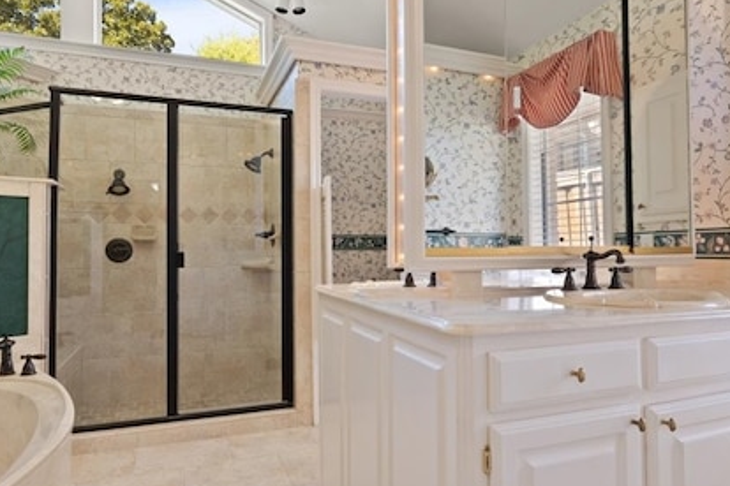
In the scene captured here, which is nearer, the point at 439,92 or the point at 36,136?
the point at 439,92

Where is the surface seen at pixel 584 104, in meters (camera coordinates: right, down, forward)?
(0.83, -0.52, 1.92)

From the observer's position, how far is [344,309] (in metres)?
1.70

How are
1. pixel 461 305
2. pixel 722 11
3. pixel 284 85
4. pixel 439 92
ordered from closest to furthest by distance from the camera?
pixel 461 305 → pixel 439 92 → pixel 722 11 → pixel 284 85

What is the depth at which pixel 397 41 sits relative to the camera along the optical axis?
175 centimetres

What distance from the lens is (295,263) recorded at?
3178mm

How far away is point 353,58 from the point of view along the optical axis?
3172 mm

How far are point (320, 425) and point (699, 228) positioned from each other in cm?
184

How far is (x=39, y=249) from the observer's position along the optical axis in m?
2.47

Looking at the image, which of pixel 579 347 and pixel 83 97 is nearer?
pixel 579 347

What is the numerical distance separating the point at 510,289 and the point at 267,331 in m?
2.05

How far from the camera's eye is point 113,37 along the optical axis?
412 cm

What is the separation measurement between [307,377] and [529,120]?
2041 millimetres

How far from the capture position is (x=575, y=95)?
190 centimetres

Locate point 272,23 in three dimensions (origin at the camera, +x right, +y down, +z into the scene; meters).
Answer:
(-0.82, -1.93, 4.55)

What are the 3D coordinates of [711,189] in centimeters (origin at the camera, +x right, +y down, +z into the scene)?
(147, -22, 211)

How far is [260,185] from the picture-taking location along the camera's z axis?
3565 mm

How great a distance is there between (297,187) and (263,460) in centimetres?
161

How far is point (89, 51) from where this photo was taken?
391 centimetres

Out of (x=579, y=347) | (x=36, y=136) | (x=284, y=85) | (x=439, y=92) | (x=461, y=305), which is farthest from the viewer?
(x=284, y=85)

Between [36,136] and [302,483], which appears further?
[36,136]

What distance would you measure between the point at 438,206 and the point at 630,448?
880mm

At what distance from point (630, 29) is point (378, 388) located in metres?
1.77
